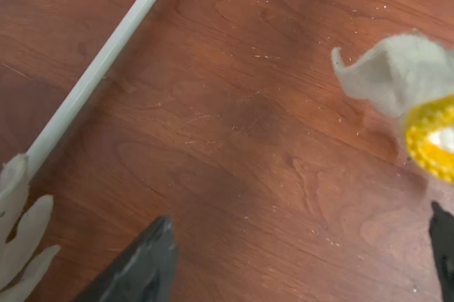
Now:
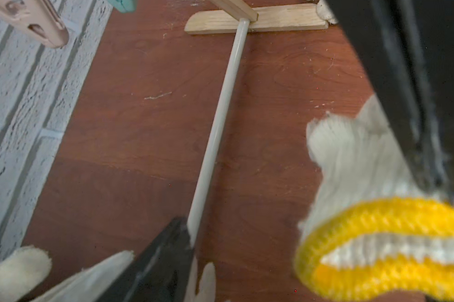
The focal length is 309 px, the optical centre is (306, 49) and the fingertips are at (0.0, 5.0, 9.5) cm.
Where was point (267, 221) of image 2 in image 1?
[151, 168]
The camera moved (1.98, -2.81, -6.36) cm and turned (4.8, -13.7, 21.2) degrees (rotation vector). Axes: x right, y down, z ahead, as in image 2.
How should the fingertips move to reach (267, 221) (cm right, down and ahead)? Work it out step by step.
In image 1: (151, 168)
Lens distortion: small, but non-square pixels can throw off triangulation
Depth by eye ~ 33.1 cm
Right of the camera ~ -4.2 cm
Down from the camera ~ 17.2 cm
From the fingertips = (right, down, depth) - fingertips = (-4.2, 17.2, 33.1) - (0.0, 5.0, 9.5) = (-4.2, 12.2, 23.6) cm
If I closed now, would that point be between the fingertips? no
